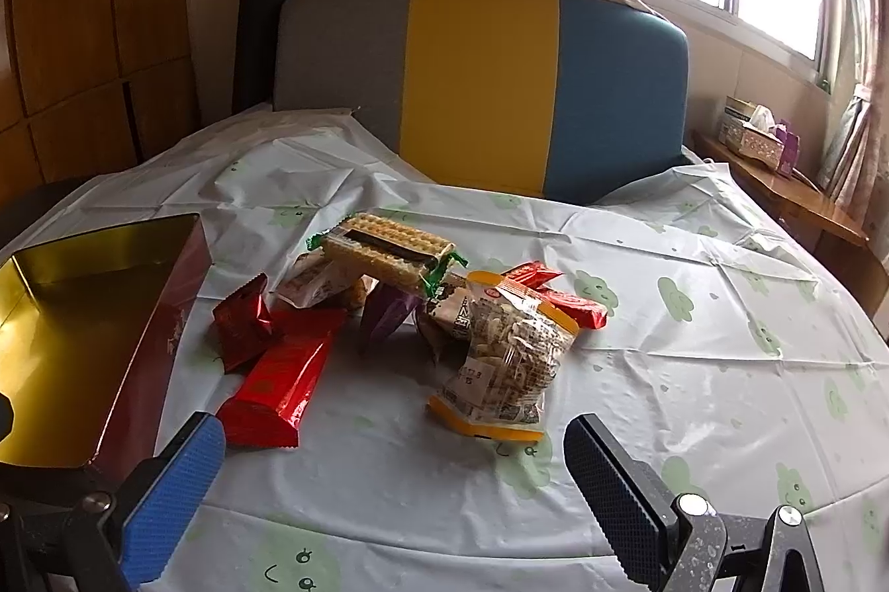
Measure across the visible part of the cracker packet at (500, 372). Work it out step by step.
Physical span ≈ 9.4 cm
Endpoints: (481, 436), (527, 288)
Apparent span = sqrt((527 - 481)^2 + (436 - 288)^2) = 155 px
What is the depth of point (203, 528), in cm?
17.7
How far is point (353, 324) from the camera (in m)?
0.304
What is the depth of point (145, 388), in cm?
21.3
